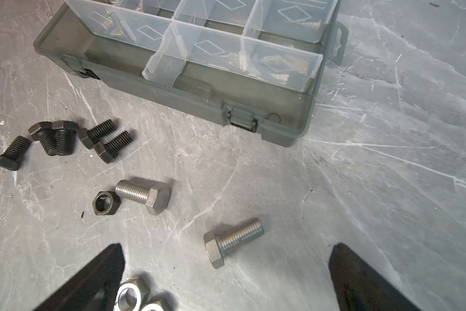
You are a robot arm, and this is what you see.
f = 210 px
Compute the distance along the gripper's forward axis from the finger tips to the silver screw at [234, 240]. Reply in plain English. Looks like 5.9 centimeters.
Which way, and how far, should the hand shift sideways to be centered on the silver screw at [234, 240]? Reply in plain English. Looks like 0.9 centimeters right.
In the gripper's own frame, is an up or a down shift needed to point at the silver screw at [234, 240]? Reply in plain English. Go down.
